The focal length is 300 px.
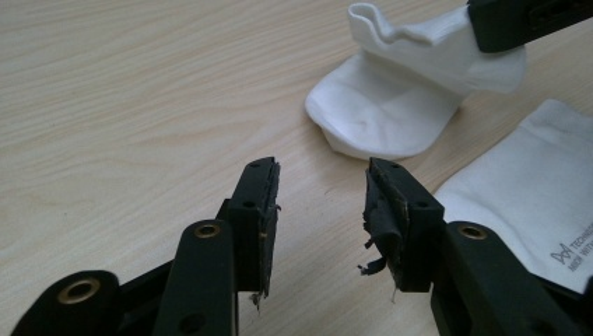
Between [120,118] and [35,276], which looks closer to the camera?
[35,276]

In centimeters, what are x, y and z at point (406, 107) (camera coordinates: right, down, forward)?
(6.5, -3.6, 18.1)

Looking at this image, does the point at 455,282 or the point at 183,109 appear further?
the point at 183,109

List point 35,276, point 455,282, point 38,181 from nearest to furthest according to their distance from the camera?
point 455,282 < point 35,276 < point 38,181

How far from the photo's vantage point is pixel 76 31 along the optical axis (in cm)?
21.9

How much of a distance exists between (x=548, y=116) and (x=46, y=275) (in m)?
0.30

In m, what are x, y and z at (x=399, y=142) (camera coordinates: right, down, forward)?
(0.058, -0.015, 0.172)

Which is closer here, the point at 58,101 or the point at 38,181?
the point at 38,181

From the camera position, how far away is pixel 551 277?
14.2 centimetres

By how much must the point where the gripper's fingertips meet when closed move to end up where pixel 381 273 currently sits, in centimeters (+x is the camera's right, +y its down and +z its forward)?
(2.9, 4.0, 2.3)

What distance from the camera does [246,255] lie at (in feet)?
0.24

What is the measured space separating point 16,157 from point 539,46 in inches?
15.05

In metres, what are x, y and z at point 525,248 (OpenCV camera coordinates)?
(0.112, 0.039, 0.148)

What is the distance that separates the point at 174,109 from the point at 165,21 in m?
0.10

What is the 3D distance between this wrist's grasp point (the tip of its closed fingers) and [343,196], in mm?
48

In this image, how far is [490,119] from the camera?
201mm

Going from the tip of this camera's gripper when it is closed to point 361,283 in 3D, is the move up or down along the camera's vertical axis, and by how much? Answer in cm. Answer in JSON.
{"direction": "down", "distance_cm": 4.3}

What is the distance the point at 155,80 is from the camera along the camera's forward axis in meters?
0.20

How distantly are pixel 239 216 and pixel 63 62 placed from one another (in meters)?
0.21

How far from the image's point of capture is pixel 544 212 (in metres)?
0.16

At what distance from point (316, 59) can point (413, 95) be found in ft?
0.26

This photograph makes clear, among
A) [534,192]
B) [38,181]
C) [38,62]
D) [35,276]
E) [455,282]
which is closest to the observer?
[455,282]

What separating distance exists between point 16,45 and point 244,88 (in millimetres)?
159

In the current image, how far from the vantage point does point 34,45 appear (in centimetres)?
20.7

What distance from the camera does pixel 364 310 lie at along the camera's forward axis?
0.13 metres

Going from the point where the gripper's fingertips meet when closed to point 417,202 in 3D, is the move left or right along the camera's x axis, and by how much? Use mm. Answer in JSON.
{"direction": "right", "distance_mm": 21}

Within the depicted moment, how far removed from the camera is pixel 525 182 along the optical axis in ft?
0.56
